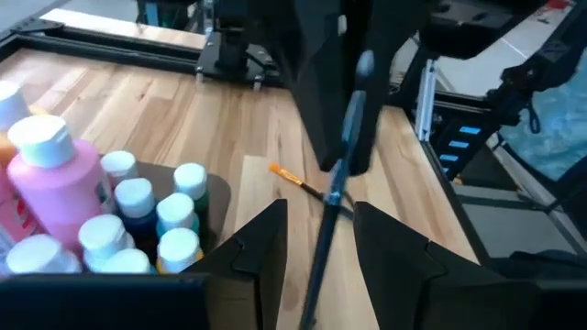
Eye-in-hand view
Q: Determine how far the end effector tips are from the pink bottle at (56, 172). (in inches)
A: Approximately 7.2 inches
